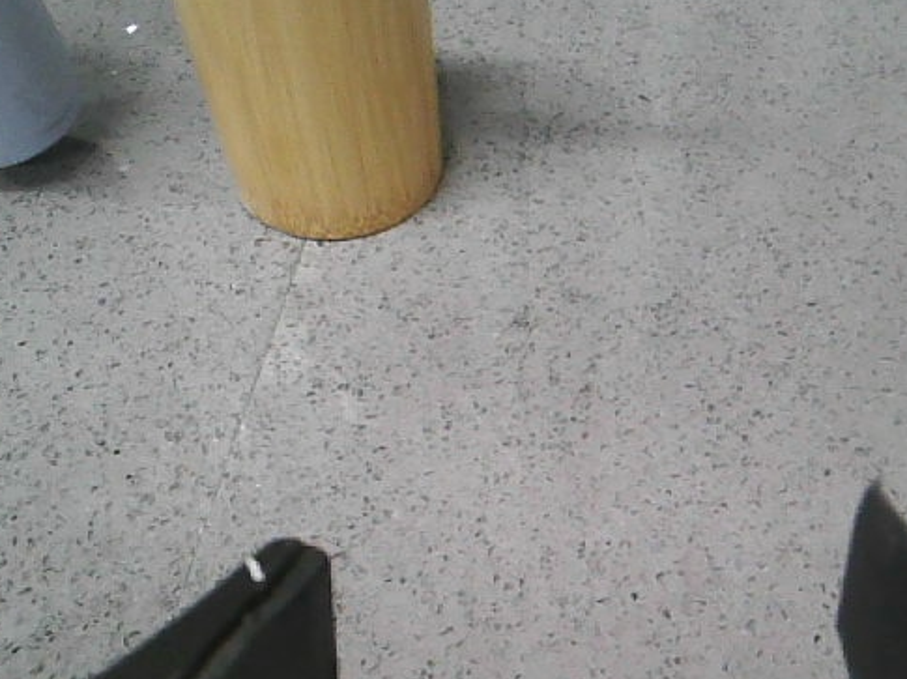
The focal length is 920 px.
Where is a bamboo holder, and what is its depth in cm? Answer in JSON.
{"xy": [302, 12], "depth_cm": 26.9}
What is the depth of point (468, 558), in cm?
26.9
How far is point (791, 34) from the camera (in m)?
0.430
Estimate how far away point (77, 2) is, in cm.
43.0
